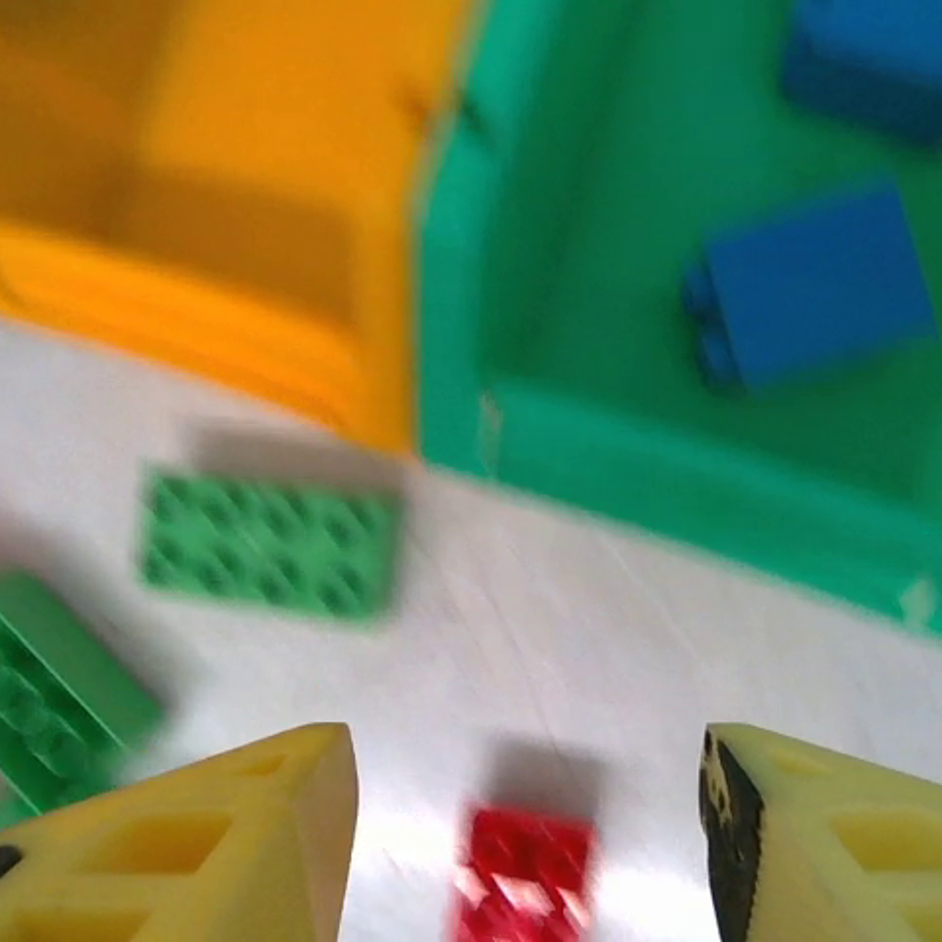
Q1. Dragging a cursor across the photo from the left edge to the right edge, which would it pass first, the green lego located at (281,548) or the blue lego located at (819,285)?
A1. the green lego

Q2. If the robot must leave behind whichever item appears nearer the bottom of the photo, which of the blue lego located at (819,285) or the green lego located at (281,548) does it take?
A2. the blue lego

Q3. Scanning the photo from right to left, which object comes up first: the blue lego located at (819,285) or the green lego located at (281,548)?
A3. the blue lego

